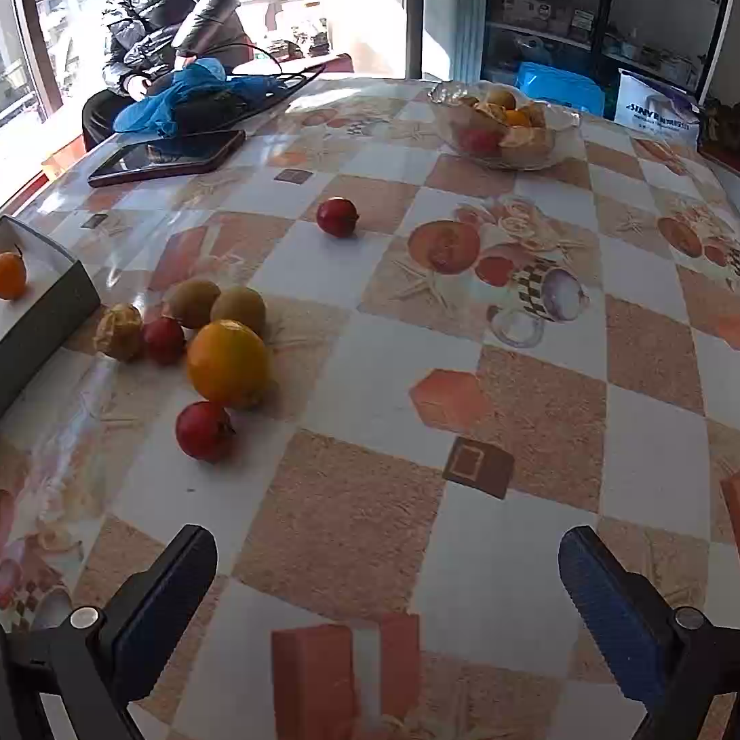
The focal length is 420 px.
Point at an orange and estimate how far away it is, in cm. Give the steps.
Location: (226, 357)
Edges: (218, 404), (239, 322)
Size in pixels = sqrt((239 - 218)^2 + (404 - 322)^2) = 85 px
Real size: about 3.3 cm
Distance from the camera = focal length * real size / size in pixels = 420 * 3.3 / 85 = 16.3 cm
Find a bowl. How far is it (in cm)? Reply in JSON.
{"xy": [478, 136], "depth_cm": 25.4}
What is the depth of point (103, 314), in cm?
20.1
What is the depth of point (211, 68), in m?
0.316
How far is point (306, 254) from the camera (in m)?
0.220
